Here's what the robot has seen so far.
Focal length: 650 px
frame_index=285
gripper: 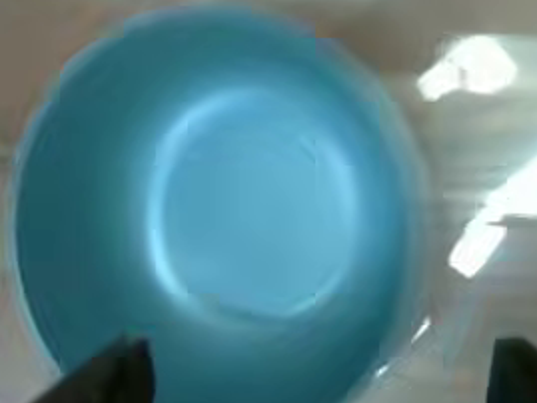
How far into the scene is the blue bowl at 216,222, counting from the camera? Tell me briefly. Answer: That's 29.9 centimeters.
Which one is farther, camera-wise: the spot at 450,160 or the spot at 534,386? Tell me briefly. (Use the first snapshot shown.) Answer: The spot at 450,160 is farther.
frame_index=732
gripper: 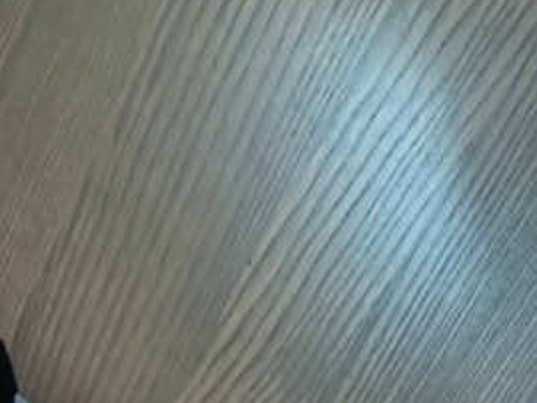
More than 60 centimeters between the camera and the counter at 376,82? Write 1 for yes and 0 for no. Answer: 0
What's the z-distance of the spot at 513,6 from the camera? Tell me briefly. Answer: 30.8 centimeters from the camera.
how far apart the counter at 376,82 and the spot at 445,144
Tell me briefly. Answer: Roughly 4.9 centimeters in a straight line.
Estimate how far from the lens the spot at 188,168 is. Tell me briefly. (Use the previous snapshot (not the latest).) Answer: The spot at 188,168 sits about 30.3 centimeters away.
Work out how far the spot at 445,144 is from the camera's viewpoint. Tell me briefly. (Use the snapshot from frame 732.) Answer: That's 33.1 centimeters.
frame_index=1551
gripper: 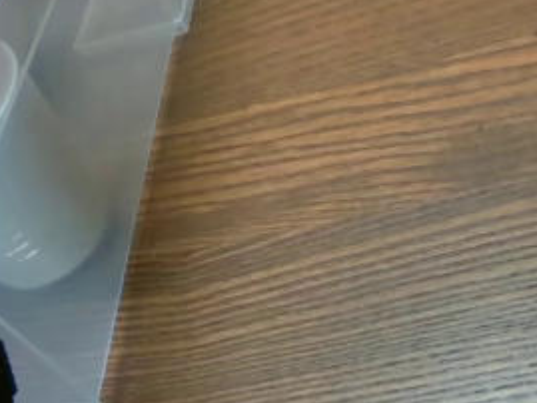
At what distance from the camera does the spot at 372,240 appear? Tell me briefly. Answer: 24.0 centimeters or so.
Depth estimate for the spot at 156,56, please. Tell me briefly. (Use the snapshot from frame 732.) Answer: The depth is 38.1 centimeters.
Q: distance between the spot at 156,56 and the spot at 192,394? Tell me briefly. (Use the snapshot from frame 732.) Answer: Looks like 20.4 centimeters.
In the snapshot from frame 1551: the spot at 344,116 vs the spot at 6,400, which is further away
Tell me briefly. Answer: The spot at 344,116 is deeper.
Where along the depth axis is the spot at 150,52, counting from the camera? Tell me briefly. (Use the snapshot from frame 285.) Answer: The camera is 27.0 centimeters from the spot at 150,52.
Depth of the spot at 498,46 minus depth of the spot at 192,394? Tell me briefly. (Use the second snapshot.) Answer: That's about -9.3 centimeters.
